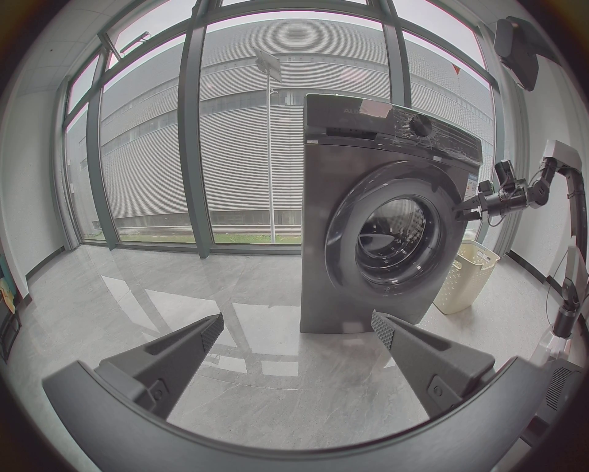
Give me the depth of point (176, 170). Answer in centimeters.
about 104.0 cm
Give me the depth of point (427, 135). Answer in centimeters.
about 28.2 cm
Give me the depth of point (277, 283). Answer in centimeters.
about 95.9 cm
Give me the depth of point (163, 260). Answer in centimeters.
about 115.1 cm
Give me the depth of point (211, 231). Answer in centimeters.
about 127.7 cm
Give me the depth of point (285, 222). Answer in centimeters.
about 122.8 cm
